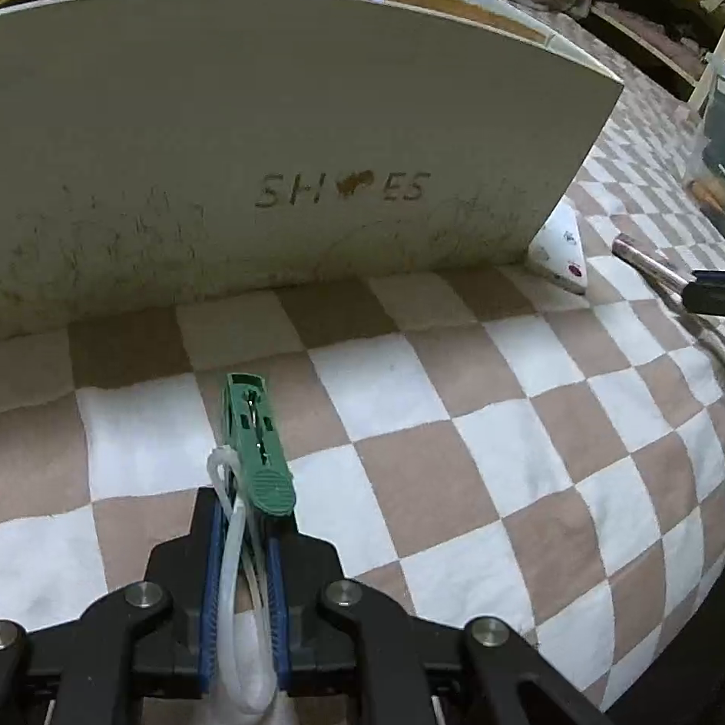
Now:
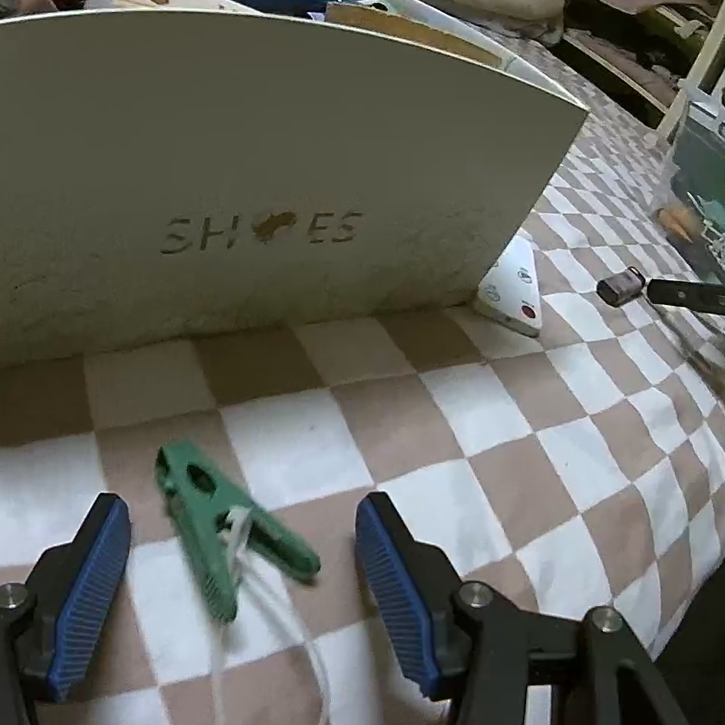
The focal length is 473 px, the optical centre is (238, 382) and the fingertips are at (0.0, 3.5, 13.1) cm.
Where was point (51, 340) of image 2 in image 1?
[144, 291]
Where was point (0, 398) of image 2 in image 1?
[98, 343]
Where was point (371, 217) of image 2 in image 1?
[437, 178]
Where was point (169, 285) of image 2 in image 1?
[257, 239]
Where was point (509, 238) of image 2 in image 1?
[554, 204]
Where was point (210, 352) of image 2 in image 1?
[292, 302]
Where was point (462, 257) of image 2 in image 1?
[514, 220]
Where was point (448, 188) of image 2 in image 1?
[502, 154]
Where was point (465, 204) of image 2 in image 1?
[517, 171]
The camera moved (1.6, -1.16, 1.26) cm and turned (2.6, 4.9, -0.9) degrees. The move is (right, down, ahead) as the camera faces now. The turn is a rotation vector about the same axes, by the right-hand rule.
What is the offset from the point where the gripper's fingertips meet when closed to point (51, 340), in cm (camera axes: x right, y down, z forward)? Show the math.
Same point in image 1: (144, 291)
Lens distortion: too large to triangulate
Estimated depth ~ 14.7 cm
Right of the camera ~ -6.2 cm
Down from the camera ~ -1.4 cm
From the fingertips = (right, down, depth) - fingertips = (-6.2, -1.4, 14.7) - (0.0, 3.5, 13.1) = (-6.2, -4.9, 1.6) cm
If I closed now, would that point be between the fingertips? no
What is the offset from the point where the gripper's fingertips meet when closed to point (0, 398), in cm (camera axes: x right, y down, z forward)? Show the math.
Same point in image 1: (98, 343)
Lens distortion: too large to triangulate
Estimated depth ~ 14.0 cm
Right of the camera ~ -7.8 cm
Down from the camera ~ 0.5 cm
From the fingertips = (right, down, depth) - fingertips = (-7.8, 0.5, 14.0) - (0.0, 3.5, 13.1) = (-7.8, -3.0, 0.9) cm
If I closed now, would that point be between the fingertips? no
